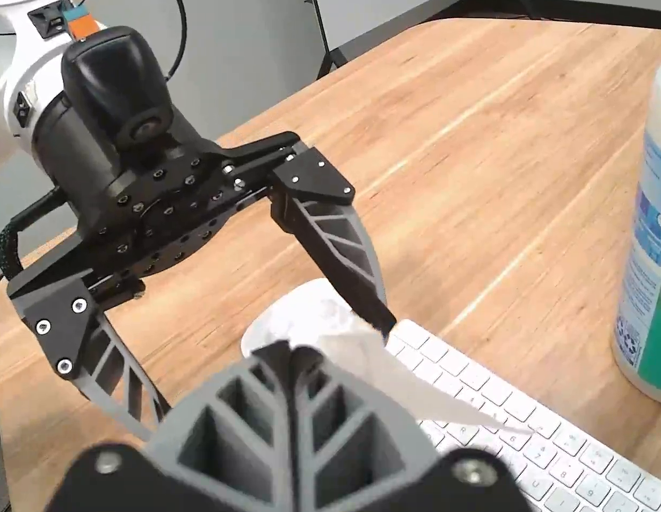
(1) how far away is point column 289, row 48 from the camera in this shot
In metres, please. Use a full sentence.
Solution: Point column 289, row 48 has a depth from the camera of 2.155 metres.
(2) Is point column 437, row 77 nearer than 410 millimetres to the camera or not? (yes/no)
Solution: no
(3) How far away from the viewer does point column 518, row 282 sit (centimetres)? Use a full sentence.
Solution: From the viewpoint of this photo, point column 518, row 282 is 45.3 centimetres away.
